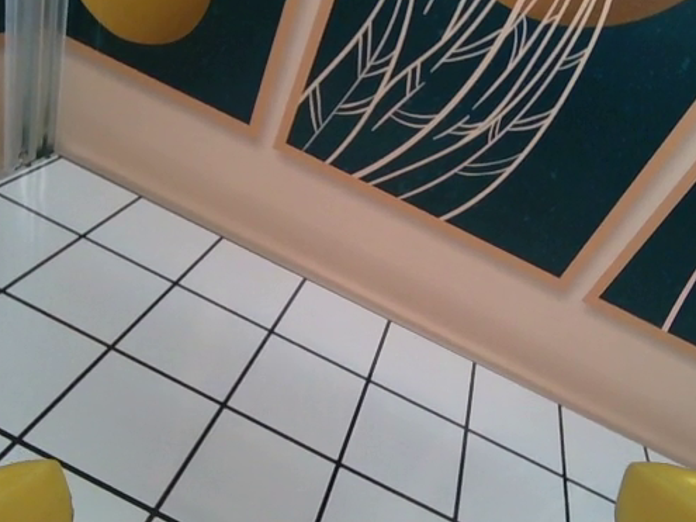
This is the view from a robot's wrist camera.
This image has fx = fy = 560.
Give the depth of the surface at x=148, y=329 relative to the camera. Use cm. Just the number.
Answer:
45.8
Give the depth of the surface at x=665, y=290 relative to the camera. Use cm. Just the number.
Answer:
53.6
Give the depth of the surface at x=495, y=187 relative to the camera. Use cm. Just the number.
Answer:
53.6
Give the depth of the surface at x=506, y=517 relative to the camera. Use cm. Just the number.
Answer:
44.1
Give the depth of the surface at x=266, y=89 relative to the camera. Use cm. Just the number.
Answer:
55.2
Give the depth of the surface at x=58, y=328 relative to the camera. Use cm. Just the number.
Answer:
42.4
